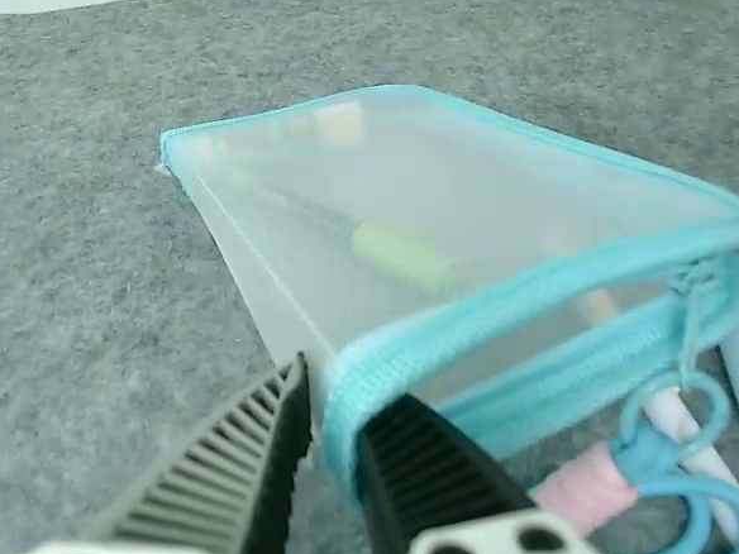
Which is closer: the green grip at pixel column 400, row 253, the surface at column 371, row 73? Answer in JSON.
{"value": "green grip at pixel column 400, row 253"}

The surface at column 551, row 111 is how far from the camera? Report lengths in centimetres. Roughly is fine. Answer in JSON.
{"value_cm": 30}

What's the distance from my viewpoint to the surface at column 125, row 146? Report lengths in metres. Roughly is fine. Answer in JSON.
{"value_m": 0.29}

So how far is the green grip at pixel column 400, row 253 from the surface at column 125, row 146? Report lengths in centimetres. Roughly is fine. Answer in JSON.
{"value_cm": 17}

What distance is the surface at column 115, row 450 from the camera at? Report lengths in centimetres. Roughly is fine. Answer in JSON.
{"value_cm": 19}

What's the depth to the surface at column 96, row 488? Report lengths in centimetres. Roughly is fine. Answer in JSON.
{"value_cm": 19}

